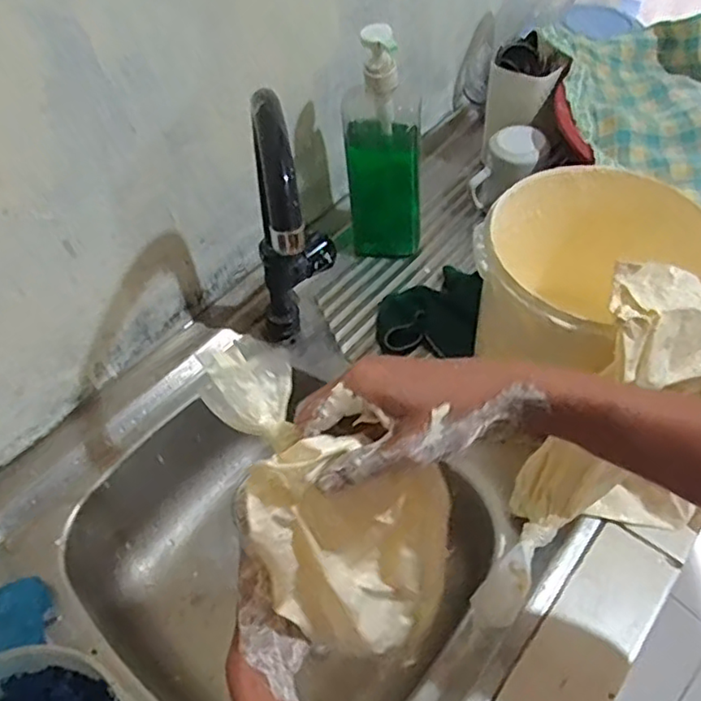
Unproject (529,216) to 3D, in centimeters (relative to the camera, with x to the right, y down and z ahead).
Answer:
(18.6, -13.9, 65.9)

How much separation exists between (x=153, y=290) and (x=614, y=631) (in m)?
0.56

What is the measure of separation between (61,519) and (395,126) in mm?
556

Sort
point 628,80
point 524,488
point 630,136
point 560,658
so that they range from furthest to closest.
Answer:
point 628,80, point 630,136, point 524,488, point 560,658

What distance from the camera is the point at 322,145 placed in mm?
816

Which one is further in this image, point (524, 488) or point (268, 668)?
point (524, 488)

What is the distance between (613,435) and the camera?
1.182ft

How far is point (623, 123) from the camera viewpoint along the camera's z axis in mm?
773

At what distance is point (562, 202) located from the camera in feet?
2.11

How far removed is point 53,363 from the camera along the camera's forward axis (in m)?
0.64

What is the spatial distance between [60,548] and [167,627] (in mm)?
159

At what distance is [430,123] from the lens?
100.5 centimetres

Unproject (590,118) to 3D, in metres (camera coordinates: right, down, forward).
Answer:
(0.298, -0.287, 0.792)

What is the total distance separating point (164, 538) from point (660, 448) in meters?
0.58

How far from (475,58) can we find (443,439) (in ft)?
2.80

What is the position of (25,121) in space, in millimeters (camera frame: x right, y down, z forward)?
(-248, -175, 482)

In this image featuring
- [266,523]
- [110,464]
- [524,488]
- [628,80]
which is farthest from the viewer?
[628,80]

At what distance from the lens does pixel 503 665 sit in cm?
52.3

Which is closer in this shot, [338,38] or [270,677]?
[270,677]

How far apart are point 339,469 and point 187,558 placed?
0.45 m

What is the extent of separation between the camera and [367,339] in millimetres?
762

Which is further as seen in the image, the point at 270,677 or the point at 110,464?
the point at 110,464

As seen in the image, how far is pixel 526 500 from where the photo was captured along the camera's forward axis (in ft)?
1.93
